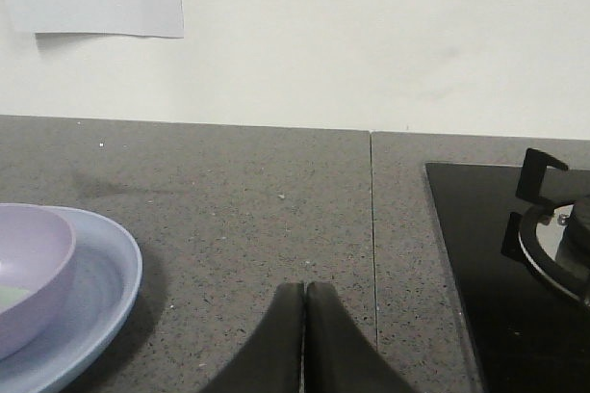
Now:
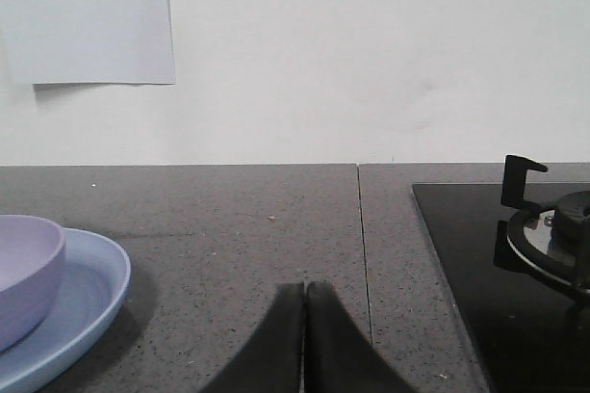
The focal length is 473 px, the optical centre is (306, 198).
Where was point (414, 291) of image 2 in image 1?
[421, 294]
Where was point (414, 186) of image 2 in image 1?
[428, 165]
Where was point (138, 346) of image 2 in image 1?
[149, 344]
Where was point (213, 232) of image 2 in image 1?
[222, 211]
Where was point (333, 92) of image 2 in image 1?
[349, 56]
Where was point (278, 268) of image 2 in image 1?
[287, 259]
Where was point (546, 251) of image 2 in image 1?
[555, 257]
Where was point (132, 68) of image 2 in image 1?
[139, 20]
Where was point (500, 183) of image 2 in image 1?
[516, 169]
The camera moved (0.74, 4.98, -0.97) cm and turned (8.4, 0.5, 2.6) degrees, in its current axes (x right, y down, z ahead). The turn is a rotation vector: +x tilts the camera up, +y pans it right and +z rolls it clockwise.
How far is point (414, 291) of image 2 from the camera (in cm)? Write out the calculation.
Same point in image 1: (421, 294)
Lens distortion: small
Without the rotation = (421, 294) rotated by (-8.4, -0.5, -2.6) degrees = (427, 363)
Shift in y = 363 − 291 = 72 px
Pixels from centre = 363 − 198 = 165 px
Depth = (focal length × move down − pixels from centre × move ahead) ÷ shift = (473 × 4.98 − 165 × (-0.97)) ÷ 72 = (2355.54 − (-160.05)) ÷ 72 = 2515.59 ÷ 72 = 34.9 cm
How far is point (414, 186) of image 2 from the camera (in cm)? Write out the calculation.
Same point in image 1: (428, 165)
Lens distortion: small
Without the rotation = (428, 165) rotated by (-8.4, -0.5, -2.6) degrees = (424, 229)
Shift in y = 229 − 186 = 43 px
Pixels from centre = 229 − 198 = 31 px
Depth = (focal length × move down − pixels from centre × move ahead) ÷ shift = (473 × 4.98 − 31 × (-0.97)) ÷ 43 = (2355.54 − (-30.07)) ÷ 43 = 2385.61 ÷ 43 = 55.5 cm
